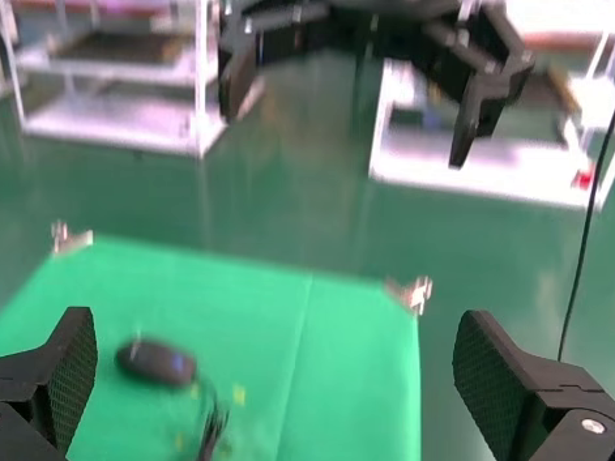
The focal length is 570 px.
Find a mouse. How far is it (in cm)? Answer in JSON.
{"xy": [152, 362], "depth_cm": 66.7}
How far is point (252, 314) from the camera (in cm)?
78.6
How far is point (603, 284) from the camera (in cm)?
197.4
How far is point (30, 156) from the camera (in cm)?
272.9
